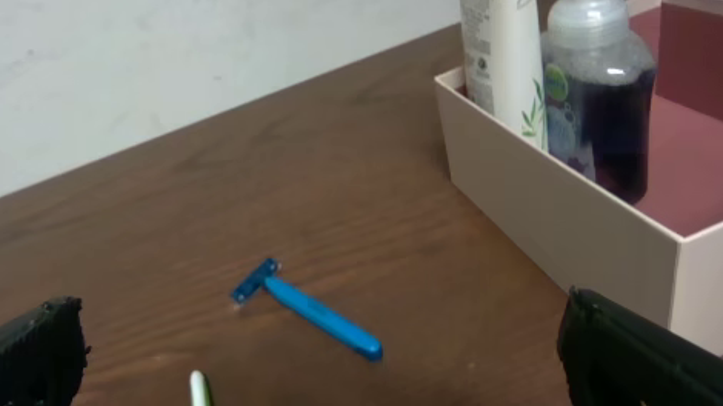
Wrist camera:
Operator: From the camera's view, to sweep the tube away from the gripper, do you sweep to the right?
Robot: Yes
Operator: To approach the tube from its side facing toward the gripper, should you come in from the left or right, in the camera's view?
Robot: Left
